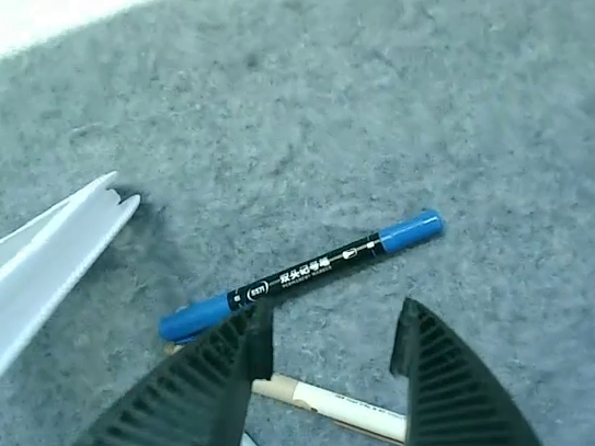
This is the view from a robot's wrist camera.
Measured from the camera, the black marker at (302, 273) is 21.4 cm away.
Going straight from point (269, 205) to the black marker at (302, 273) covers 3.6 cm.
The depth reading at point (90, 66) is 25.1 cm.
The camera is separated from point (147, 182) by 24.5 cm.
